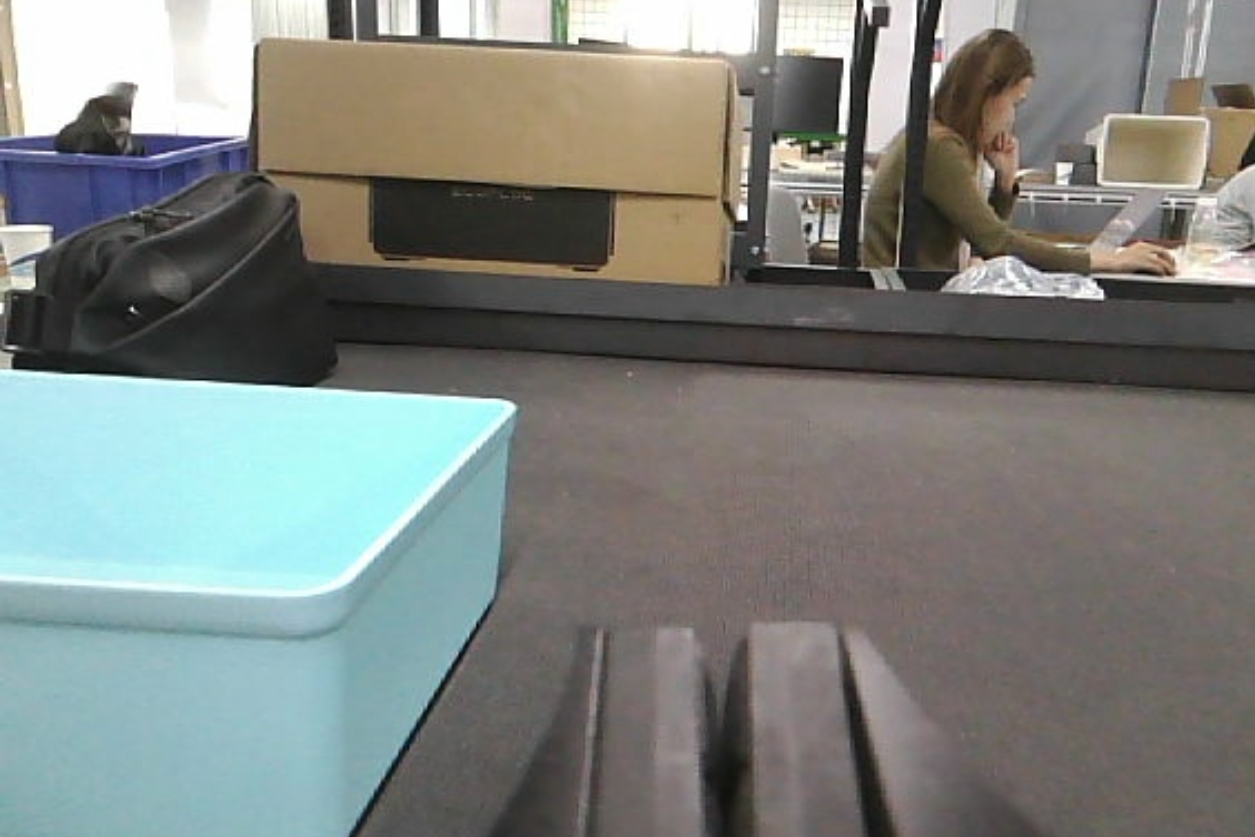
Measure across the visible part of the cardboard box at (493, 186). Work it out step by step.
Real size ≈ 21.7 cm
Opposite edges: (489, 270), (502, 48)
Size in pixels = √((502 − 489)² + (270 − 48)²) = 222 px
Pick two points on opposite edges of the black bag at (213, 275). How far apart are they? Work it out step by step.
Real size ≈ 23.7 cm
Opposite edges: (35, 266), (315, 281)
Size in pixels = √((315 − 35)² + (281 − 266)²) = 280 px
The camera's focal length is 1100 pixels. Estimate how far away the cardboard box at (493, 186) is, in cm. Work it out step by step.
Distance = focal length × real size / size in pixels = 1100 × 21.7 / 222 = 107.5 cm
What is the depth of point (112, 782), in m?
0.372
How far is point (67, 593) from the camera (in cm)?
34.6
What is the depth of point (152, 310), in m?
0.802
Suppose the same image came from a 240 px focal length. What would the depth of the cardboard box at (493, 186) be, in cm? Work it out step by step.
Distance = focal length × real size / size in pixels = 240 × 21.7 / 222 = 23.5 cm
